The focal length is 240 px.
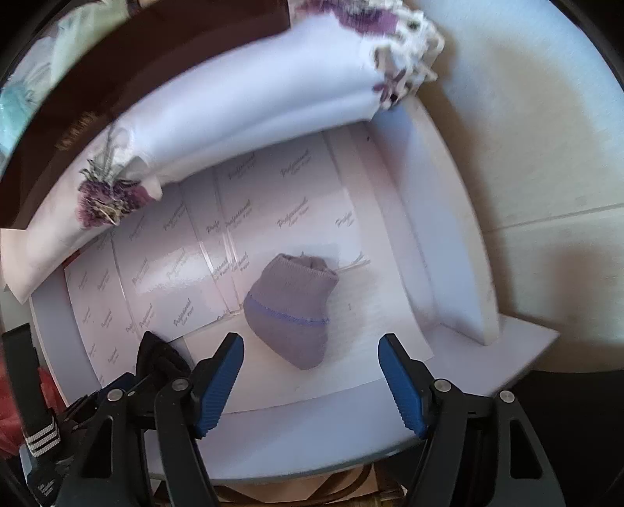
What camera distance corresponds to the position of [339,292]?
10.38 inches

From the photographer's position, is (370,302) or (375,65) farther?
(370,302)

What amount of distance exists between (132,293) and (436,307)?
0.40 metres

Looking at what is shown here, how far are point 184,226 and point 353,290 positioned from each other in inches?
8.55

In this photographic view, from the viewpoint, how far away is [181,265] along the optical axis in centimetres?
26.4

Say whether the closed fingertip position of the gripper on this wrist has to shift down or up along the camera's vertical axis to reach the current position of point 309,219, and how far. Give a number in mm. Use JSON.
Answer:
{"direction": "up", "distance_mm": 89}

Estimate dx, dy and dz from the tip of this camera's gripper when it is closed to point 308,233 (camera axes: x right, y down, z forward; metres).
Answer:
(-0.004, -0.073, 0.134)

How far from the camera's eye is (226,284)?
265mm

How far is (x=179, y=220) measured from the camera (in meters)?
0.26

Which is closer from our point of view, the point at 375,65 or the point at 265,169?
the point at 375,65

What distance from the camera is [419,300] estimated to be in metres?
0.26

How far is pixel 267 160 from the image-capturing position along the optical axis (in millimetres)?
260

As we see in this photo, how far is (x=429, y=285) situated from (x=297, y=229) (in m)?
0.17

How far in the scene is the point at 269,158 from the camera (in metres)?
0.26

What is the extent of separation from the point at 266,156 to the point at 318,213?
0.10 metres

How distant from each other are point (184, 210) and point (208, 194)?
38 millimetres

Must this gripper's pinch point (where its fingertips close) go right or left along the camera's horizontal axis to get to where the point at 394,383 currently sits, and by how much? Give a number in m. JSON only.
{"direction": "right", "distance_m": 0.033}

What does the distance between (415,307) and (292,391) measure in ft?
0.58

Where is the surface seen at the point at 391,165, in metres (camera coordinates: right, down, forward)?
(0.091, -0.115, 0.245)

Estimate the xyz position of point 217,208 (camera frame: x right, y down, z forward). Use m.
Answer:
(-0.110, -0.068, 0.263)

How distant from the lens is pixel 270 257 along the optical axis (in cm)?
26.4

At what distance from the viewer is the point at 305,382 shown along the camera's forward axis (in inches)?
10.00

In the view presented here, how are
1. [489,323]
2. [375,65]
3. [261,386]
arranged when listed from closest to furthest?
[375,65], [489,323], [261,386]

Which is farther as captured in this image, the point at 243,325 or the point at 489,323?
the point at 243,325

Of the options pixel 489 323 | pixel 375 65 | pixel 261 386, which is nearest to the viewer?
pixel 375 65

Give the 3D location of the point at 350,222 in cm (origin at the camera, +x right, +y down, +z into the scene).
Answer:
(4.4, -4.9, 26.2)

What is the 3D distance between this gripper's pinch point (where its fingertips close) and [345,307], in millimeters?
140
